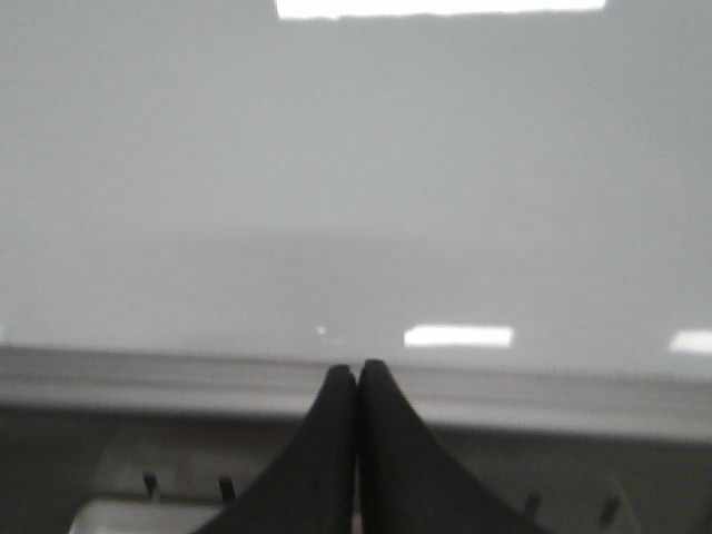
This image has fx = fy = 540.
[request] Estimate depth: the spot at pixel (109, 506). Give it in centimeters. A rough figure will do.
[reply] 31 cm
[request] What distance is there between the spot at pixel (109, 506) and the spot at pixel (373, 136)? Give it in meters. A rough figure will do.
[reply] 0.26 m
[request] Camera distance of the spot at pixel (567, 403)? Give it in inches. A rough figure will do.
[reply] 7 in
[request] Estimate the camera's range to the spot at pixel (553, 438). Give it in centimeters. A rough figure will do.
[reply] 19 cm
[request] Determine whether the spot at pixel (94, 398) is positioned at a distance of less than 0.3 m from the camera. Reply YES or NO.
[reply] YES
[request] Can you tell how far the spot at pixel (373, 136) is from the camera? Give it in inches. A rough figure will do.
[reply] 8 in
